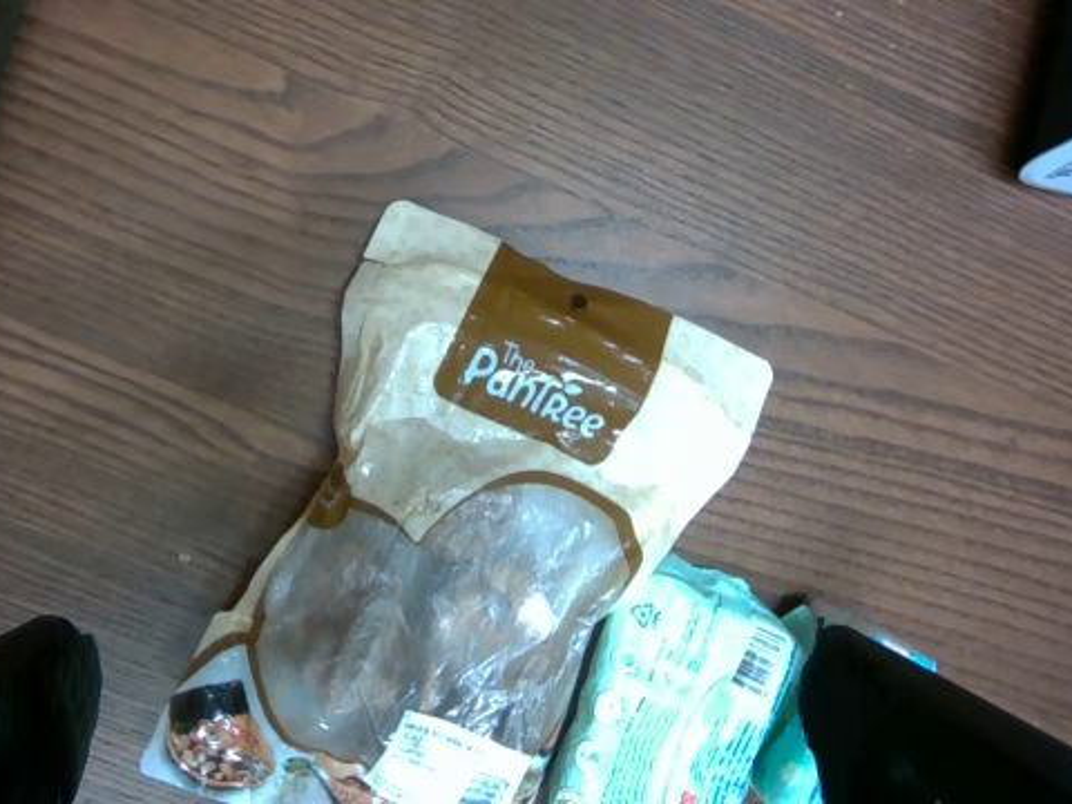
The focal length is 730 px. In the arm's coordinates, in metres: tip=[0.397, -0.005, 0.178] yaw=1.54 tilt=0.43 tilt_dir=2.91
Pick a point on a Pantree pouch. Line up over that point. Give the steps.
Pantree pouch: at (543, 409)
Where the gripper would land: (395, 489)
Offset right in the picture ≈ 0.051 m
Offset up in the picture ≈ 0.027 m
Picture right, in the arm's axes = (cos(yaw), sin(yaw)) = (cos(1.54), sin(1.54)) = (0.031, 1.000)
Picture up, in the arm's axes = (-sin(yaw), cos(yaw)) = (-1.000, 0.031)
Move = offset right × picture right + offset up × picture up = 0.051 × (0.031, 1.000) + 0.027 × (-1.000, 0.031) = (-0.025, 0.052) m
Goal = tip + move = (0.397, -0.005) + (-0.025, 0.052) = (0.372, 0.047) m
Length of the move = √((-0.025)² + 0.052²) = 0.058 m
Lined up already (within 0.02 m)? 0.058 ≥ 0.02, so no
